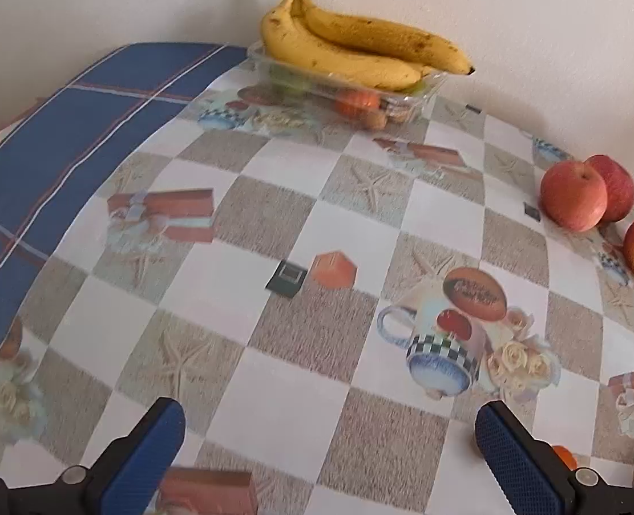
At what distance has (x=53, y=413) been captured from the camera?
163 mm

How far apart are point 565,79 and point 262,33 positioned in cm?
35.5

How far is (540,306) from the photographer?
23.5cm

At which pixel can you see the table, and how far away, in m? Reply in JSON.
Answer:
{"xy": [299, 364], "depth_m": 0.202}

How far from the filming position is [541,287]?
0.244 m

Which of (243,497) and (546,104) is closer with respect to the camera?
(243,497)

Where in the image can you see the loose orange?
[564,457]

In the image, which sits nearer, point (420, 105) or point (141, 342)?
point (141, 342)

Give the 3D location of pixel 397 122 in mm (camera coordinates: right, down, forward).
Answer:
(84, -145, 348)

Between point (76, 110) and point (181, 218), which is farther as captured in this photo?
point (76, 110)

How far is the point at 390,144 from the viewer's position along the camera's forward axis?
0.321m

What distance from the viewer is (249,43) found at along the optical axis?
43.4 centimetres

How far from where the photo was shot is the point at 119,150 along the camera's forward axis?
0.974 ft

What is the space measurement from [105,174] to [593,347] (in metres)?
0.453

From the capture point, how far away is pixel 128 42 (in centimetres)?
46.4

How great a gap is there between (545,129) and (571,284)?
0.245 meters

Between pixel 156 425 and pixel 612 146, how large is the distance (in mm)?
547

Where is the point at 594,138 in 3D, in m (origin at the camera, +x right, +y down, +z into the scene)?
(0.365, -0.173, 0.340)

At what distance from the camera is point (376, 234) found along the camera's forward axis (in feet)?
0.845
